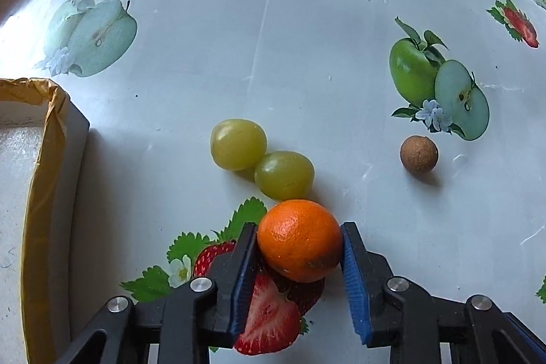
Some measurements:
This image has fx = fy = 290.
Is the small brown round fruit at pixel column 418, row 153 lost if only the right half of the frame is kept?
No.
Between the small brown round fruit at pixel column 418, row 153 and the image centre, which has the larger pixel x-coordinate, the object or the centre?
The object.
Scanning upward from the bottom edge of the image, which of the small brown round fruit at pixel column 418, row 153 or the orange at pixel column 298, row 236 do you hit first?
The orange.
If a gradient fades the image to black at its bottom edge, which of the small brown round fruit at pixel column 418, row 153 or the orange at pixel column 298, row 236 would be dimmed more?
The orange.
